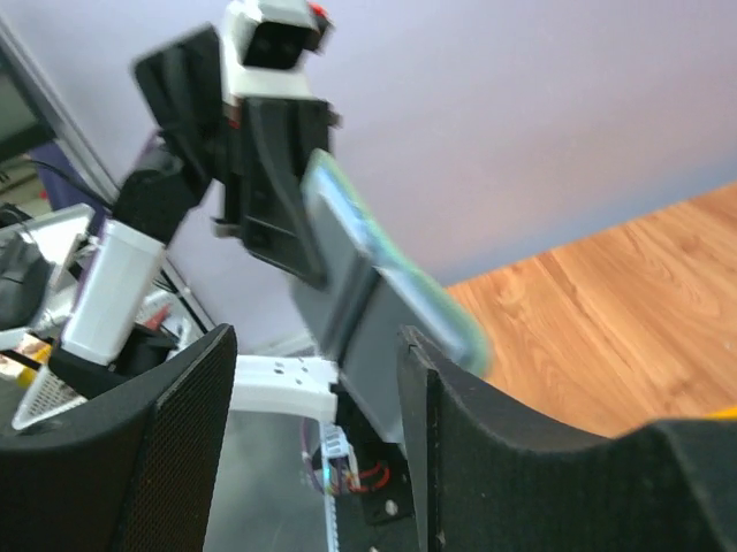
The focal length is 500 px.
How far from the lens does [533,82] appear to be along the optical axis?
72.5cm

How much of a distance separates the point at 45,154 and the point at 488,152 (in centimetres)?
65.8

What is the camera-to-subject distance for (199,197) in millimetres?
409

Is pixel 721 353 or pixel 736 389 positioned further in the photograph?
pixel 721 353

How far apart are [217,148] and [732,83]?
0.784 meters

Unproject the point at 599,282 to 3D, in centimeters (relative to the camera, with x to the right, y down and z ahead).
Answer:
(33.3, 0.9, 73.9)

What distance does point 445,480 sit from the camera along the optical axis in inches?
3.28

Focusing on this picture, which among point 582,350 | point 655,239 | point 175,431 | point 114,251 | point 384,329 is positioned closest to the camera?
point 175,431

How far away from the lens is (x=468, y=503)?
70mm

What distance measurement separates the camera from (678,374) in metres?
0.585

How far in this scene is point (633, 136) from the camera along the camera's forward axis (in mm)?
788

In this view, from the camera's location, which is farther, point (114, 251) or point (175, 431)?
point (114, 251)

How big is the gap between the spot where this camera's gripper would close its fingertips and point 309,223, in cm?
15.0

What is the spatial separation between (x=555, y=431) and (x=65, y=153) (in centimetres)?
79.8

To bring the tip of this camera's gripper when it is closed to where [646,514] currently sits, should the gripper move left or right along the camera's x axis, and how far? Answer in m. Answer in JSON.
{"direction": "right", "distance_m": 0.036}

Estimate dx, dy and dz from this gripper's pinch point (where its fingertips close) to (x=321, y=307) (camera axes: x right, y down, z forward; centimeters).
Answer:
(-1.2, 0.0, 14.1)

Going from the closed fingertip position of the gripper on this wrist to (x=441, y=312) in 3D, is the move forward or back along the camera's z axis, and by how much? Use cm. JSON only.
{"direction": "forward", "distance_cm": 7.8}

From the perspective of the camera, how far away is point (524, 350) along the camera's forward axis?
69.1 cm

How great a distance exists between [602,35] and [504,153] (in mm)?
200

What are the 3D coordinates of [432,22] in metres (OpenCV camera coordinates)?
(0.085, -0.340, 0.665)

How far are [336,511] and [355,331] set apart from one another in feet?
1.331

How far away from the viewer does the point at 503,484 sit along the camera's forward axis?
5.7 cm

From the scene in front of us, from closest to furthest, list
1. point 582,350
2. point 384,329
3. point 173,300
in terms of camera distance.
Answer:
point 384,329 < point 582,350 < point 173,300

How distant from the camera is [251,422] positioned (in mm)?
766

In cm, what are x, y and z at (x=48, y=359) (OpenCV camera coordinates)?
(-31.9, 8.3, 47.2)

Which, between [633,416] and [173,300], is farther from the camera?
[173,300]

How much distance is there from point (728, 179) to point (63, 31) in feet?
3.352
